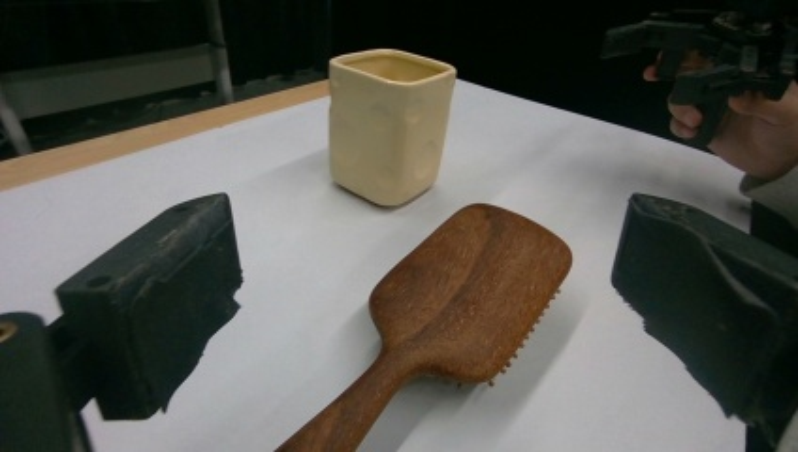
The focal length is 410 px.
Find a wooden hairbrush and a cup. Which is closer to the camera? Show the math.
Wooden hairbrush: at (458, 302), depth ≈ 21.3 cm
Cup: at (392, 87), depth ≈ 28.6 cm
Depths: 21.3 < 28.6
Closer: wooden hairbrush
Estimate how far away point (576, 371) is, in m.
0.235
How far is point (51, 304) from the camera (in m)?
0.236
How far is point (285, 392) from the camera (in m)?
0.207
